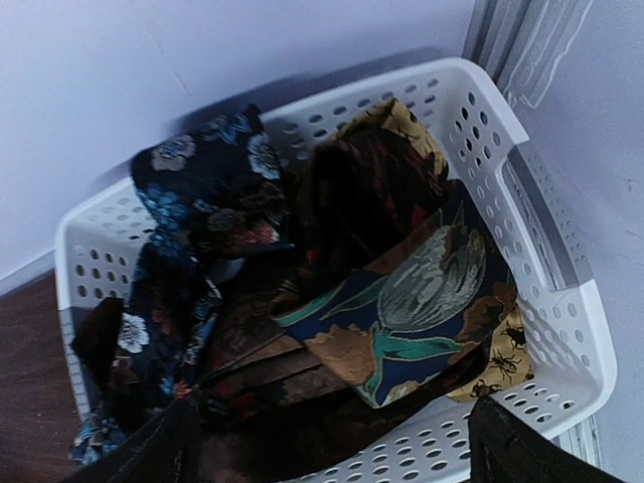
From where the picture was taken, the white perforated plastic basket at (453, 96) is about 19.8 centimetres away.
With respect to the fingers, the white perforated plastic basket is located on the right.
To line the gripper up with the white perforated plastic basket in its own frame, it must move 9.3 centimetres up.
